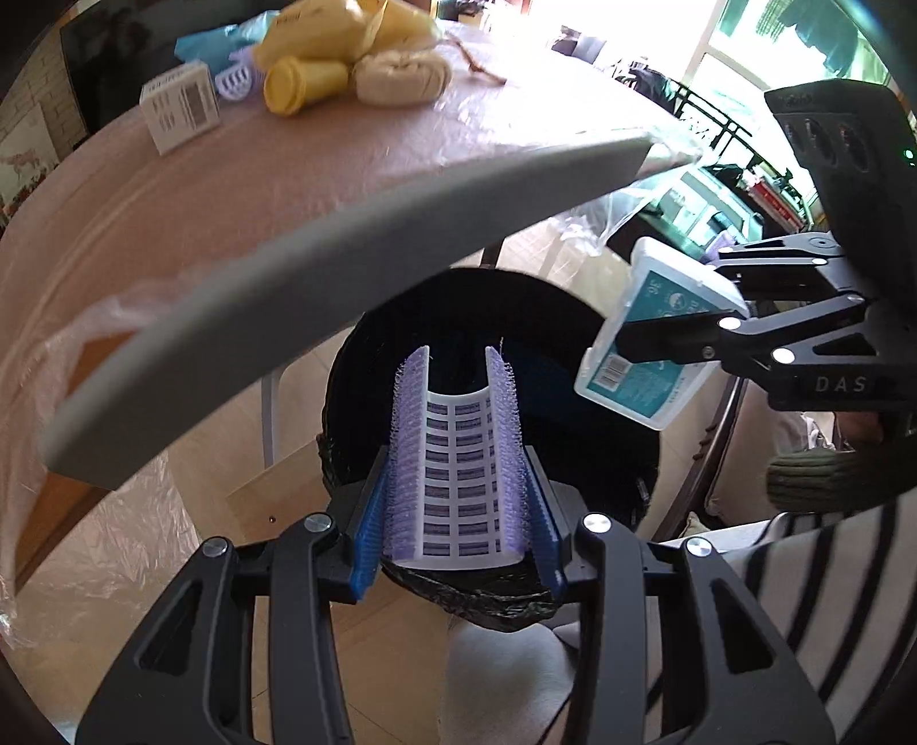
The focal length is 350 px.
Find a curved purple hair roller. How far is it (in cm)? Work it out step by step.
Location: (457, 458)
Edge pixels: (389, 458), (524, 459)
Span in pixels = √((524 − 389)² + (459 − 458)²) = 135 px
Real span ≈ 3.8 cm
Distance from the camera = focal length × real span ÷ span in pixels = 350 × 3.8 ÷ 135 = 9.9 cm
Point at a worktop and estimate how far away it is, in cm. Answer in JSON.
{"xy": [286, 189], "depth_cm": 10.7}
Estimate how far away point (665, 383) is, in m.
0.14
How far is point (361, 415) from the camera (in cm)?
21.0
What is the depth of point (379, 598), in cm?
38.4
